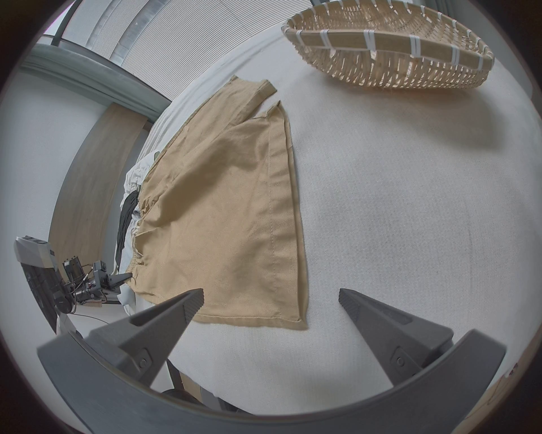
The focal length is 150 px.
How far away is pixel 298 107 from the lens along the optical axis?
5.74 inches

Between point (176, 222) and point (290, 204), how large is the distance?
0.213 meters

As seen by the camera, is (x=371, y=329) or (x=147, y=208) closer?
(x=371, y=329)

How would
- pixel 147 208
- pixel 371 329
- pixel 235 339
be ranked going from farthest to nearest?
pixel 147 208
pixel 235 339
pixel 371 329

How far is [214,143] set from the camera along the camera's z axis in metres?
0.175

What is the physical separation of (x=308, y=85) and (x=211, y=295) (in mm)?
289

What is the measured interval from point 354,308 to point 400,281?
0.038m

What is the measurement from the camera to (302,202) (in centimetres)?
12.1

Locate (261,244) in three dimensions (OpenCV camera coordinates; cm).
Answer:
(-0.8, 2.4, 13.3)

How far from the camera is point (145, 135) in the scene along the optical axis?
0.966 meters

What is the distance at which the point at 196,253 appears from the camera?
0.615 ft

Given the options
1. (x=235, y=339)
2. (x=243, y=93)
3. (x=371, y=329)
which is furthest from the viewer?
(x=243, y=93)

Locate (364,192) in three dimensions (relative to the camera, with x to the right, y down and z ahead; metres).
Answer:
(0.069, -0.018, 0.096)

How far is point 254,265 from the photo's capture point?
0.434ft

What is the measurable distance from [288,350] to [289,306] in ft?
0.138

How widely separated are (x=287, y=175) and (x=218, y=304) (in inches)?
6.08

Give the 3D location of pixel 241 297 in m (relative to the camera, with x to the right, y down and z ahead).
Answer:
(-0.029, 0.078, 0.132)

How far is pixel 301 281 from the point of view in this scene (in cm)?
10.6

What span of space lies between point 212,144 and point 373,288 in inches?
8.98

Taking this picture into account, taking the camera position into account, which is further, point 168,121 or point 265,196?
point 168,121

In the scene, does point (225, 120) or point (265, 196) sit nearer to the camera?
point (265, 196)

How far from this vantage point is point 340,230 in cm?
10.0

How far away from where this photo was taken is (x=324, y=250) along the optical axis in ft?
0.340
